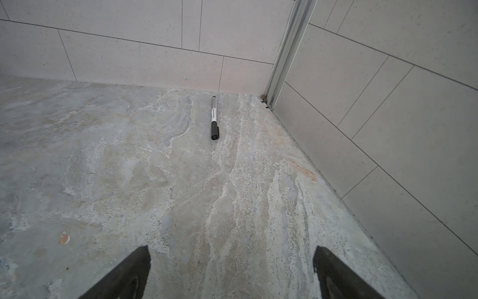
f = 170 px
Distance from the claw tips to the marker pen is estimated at 225 millimetres.
